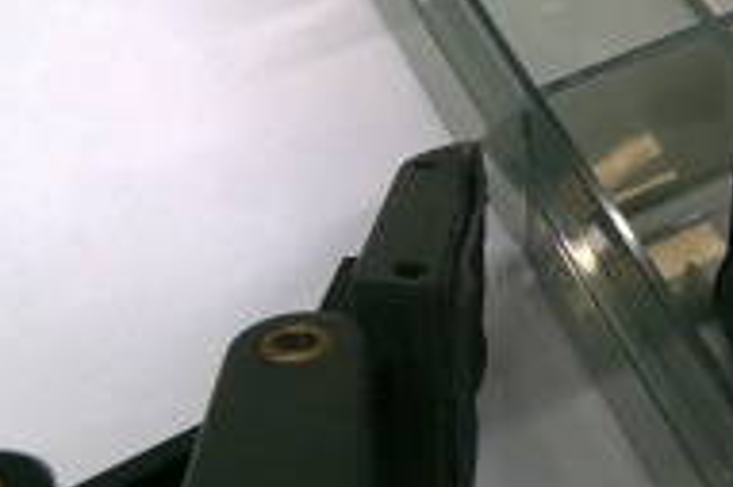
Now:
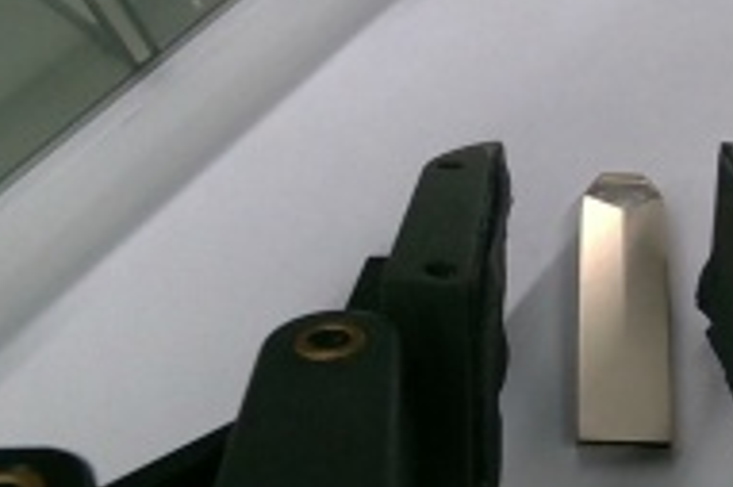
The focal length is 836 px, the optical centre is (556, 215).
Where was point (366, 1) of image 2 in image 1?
out of view
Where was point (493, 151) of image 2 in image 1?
on the gripper
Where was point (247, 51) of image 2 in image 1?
out of view
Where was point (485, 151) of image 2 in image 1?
on the gripper
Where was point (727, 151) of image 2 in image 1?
on the gripper
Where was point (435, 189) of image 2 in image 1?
on the gripper
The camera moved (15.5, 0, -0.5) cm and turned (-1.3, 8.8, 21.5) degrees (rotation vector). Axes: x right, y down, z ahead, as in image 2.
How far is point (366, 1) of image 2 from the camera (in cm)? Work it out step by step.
Same point in image 1: out of view, so can't triangulate
Estimated depth ≈ 14.1 cm
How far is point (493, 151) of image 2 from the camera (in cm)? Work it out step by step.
Same point in image 1: it moves with the camera, so can't triangulate
Estimated depth ≈ 9.4 cm
